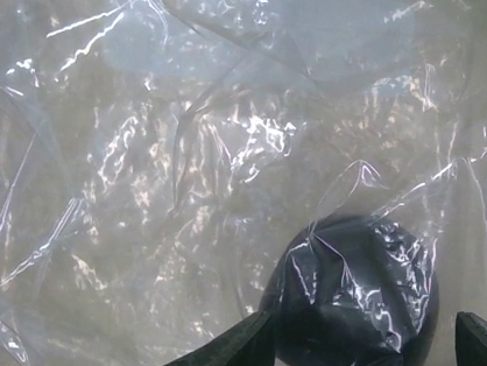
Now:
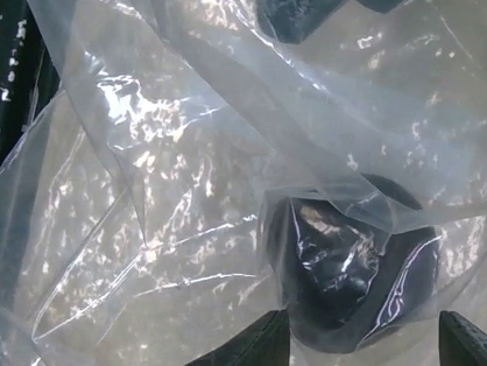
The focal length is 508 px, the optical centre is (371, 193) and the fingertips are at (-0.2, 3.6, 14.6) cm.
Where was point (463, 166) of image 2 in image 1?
[405, 56]
